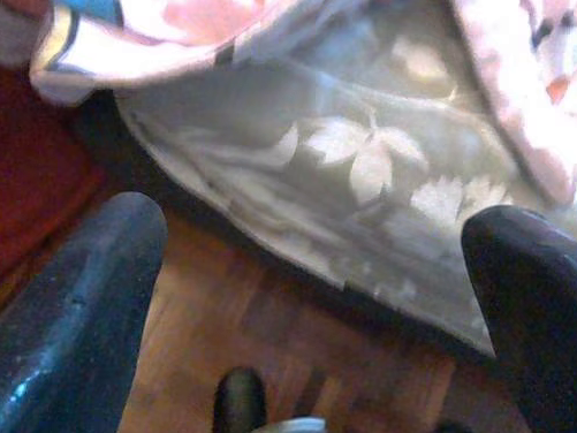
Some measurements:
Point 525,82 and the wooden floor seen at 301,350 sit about four hundred eighty-eight millimetres from each other.
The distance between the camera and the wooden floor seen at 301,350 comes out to six hundred seventy-one millimetres.
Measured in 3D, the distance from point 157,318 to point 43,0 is four hundred seventy-eight millimetres.
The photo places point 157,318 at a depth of six hundred fifty-seven millimetres.
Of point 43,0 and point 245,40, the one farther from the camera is point 43,0.
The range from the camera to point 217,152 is three hundred sixty-six millimetres.
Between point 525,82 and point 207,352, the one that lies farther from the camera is point 207,352.
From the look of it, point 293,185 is three hundred fifty-nine millimetres from the camera.
